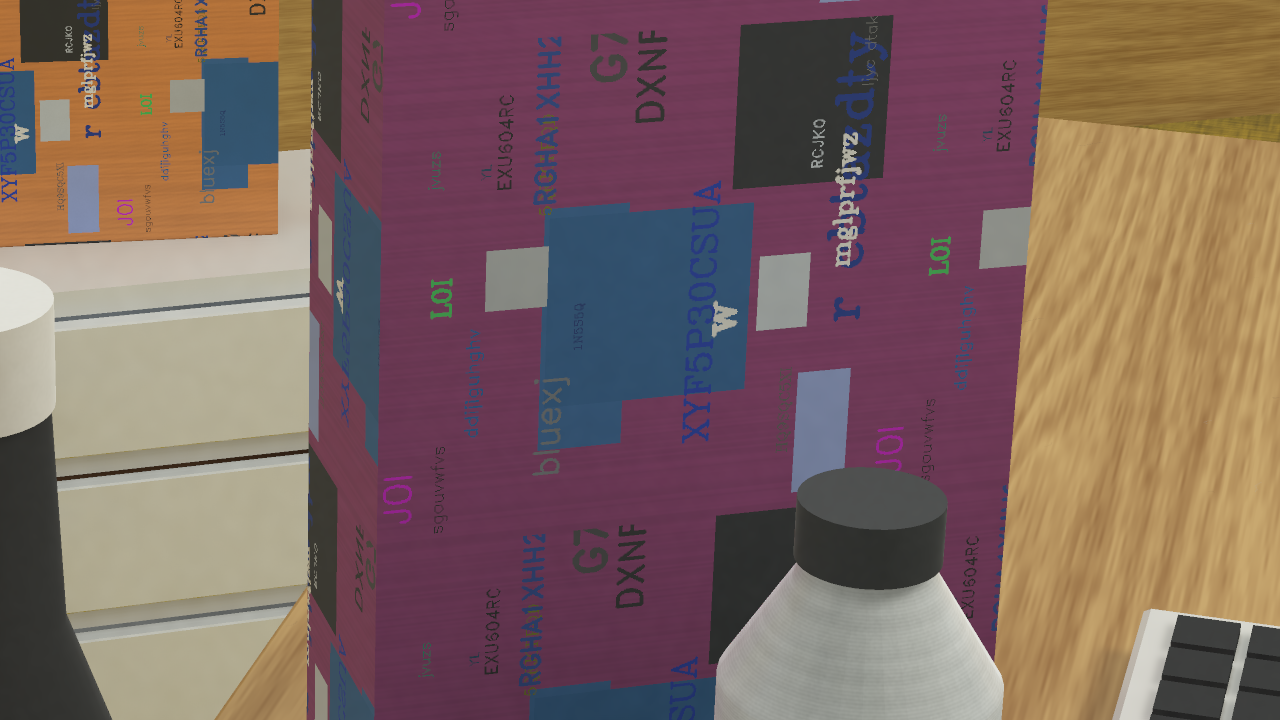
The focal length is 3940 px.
What's the range from the camera to point (86, 16)? Report lengths in meters. Number only.
2.090
Checking: how far is point (1033, 530) from my camera right now? Report lengths in meters. Number only.
1.087
Under 2 m from the camera, point (897, 457)? (yes/no)
yes
How far back from the lens is point (826, 550)? Report lengths in meters. Number only.
0.775
So how far away from us is point (577, 567) in this picture? Report lengths in meters. Number only.
0.868
From the camera's point of view, is point (1247, 630) more than 2 m away? (yes/no)
no
